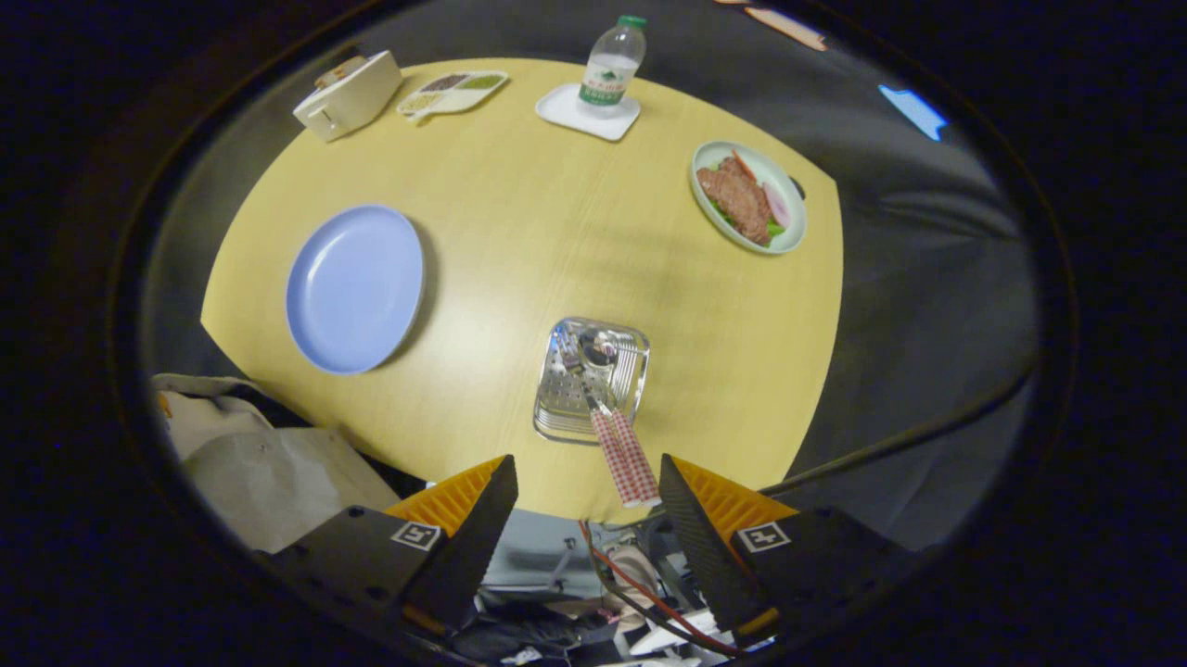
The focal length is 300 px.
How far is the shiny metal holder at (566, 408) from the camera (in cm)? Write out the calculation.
True size ≈ 11.3 cm
Edge pixels: (540, 374), (642, 393)
Size in pixels = √((642 - 540)² + (393 - 374)²) = 104 px
Distance = focal length × true size / size in pixels = 300 × 11.3 / 104 = 32.6 cm
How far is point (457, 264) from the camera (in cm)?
30.0
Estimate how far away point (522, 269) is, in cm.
31.3
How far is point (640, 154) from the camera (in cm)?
33.3
